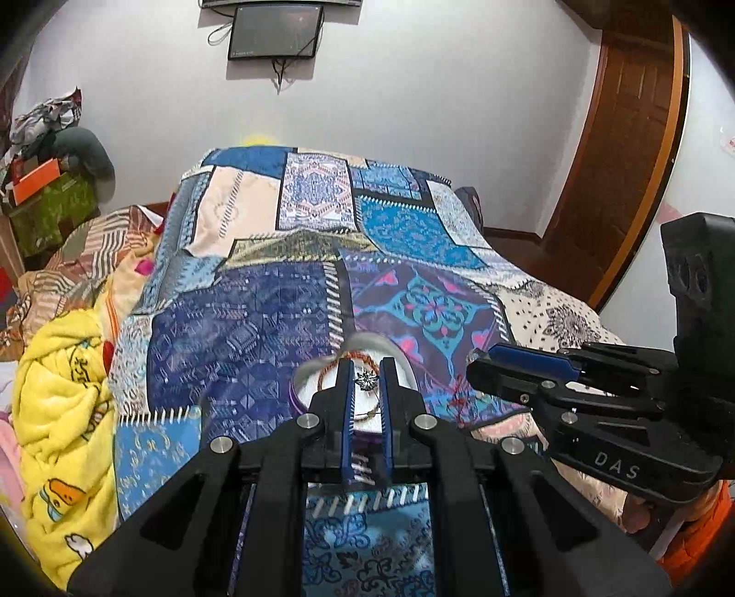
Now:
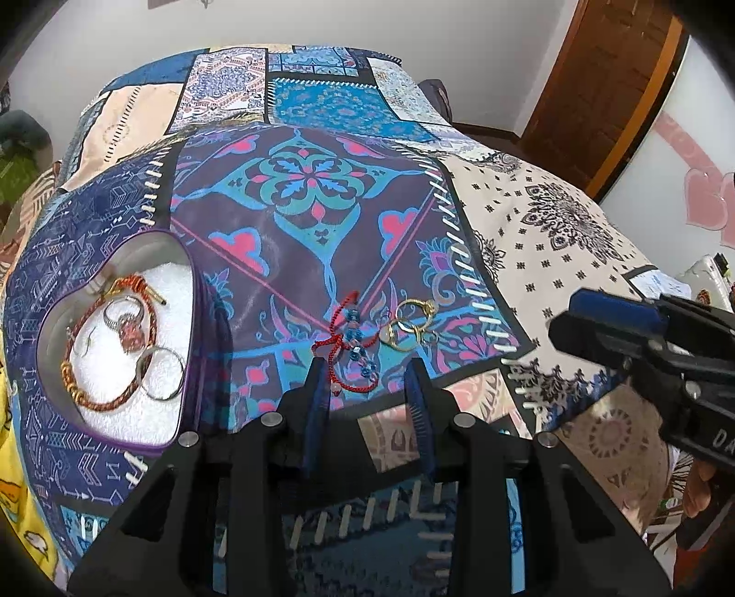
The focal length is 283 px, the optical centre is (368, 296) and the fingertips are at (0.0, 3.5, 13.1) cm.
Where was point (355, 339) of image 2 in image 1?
[466, 396]
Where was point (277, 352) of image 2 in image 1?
[432, 400]
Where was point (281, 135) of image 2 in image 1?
[407, 272]
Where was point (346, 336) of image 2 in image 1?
[461, 395]
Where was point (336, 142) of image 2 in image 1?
[439, 281]
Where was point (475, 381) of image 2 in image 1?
[520, 417]
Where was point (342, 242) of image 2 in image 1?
[456, 348]
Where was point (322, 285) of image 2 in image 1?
[448, 370]
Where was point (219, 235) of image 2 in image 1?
[394, 338]
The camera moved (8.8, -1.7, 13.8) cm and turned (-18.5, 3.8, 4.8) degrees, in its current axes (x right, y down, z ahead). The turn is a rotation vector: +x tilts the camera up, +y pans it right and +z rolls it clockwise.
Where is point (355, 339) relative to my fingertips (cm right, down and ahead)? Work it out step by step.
Same point in image 1: (466, 396)
Lens distortion: too large to triangulate
Depth by eye ≈ 13.8 cm
Right of the camera = (x - centre x) * depth / focal length = (355 - 368) * 13.8 / 283 = -0.6 cm
Down from the camera = (y - centre y) * depth / focal length = (339 - 296) * 13.8 / 283 = 2.1 cm
From the fingertips = (right, down, depth) - fingertips = (-0.6, 2.1, 13.8) - (0.0, 3.5, 13.1) = (-0.6, -1.4, 0.7) cm
Between the fingers? maybe
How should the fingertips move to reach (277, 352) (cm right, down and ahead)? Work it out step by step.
Same point in image 1: (432, 400)
Lens distortion: too large to triangulate
Depth by eye ≈ 12.4 cm
Right of the camera ≈ -4.2 cm
Down from the camera ≈ 2.6 cm
From the fingertips = (right, down, depth) - fingertips = (-4.2, 2.6, 12.4) - (0.0, 3.5, 13.1) = (-4.2, -0.9, -0.7) cm
Between the fingers? maybe
